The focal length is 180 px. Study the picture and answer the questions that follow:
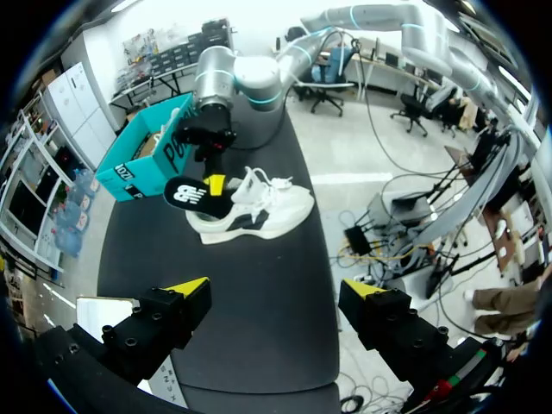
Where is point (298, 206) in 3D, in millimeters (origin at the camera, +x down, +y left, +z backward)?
(-11, -49, -400)

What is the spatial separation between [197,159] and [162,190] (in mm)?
211

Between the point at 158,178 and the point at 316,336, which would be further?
the point at 158,178

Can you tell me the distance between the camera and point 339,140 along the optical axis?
1.780 m

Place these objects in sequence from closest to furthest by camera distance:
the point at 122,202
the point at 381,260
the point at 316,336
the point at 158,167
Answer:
the point at 316,336 → the point at 158,167 → the point at 122,202 → the point at 381,260

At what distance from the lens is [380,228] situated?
3.327 feet

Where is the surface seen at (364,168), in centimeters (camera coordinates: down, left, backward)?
(-41.1, -83.8, -156.2)

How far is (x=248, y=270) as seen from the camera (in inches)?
15.09

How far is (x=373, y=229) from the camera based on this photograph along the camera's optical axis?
1.069m

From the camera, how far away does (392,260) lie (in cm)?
92.7

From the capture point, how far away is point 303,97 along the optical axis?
229.0cm

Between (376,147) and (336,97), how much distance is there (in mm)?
1071

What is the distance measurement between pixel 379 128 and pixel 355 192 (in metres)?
1.285

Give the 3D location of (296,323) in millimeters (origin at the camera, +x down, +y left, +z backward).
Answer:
(229, -41, -323)

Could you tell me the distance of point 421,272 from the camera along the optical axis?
0.735 meters

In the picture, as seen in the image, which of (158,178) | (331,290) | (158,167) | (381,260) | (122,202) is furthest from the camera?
(381,260)

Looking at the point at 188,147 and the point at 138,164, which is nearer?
the point at 138,164

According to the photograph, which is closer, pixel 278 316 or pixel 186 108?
pixel 278 316

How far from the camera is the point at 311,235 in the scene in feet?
1.388

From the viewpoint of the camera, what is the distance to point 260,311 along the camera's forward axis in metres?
0.337

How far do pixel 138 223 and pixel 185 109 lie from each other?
0.428m

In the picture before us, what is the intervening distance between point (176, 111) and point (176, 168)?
26.2 cm

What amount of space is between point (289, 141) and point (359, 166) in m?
1.244
